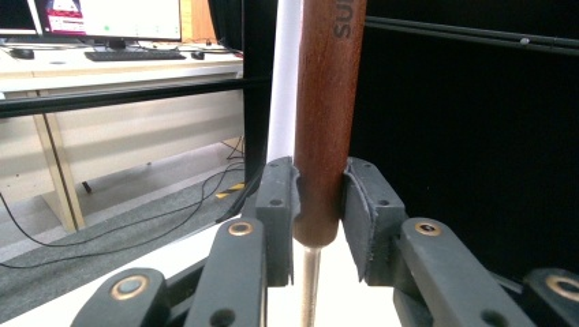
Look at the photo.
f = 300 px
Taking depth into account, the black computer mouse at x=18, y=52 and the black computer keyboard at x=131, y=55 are 17 in apart.
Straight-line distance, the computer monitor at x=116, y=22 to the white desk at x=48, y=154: 30 in.
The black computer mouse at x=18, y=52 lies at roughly 46 in from the camera.
